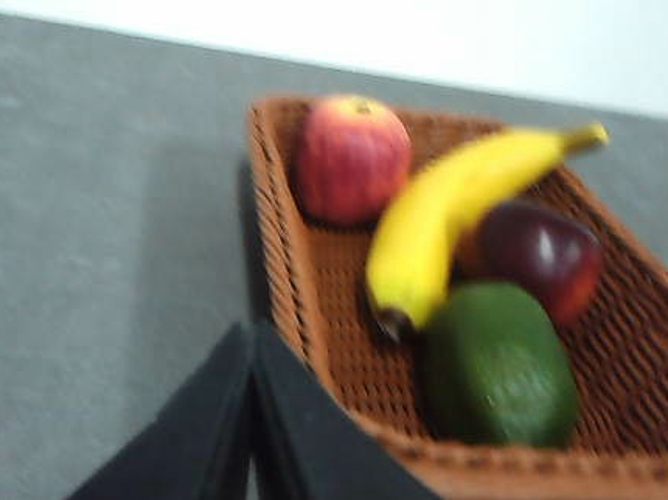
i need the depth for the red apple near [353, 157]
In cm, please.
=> 39.7 centimeters
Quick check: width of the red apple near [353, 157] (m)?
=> 0.067 meters
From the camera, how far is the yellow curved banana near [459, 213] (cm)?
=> 39.0 centimeters
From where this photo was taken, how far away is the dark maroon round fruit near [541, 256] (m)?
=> 0.335 meters
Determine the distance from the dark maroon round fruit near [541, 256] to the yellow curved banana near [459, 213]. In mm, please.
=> 62 millimeters
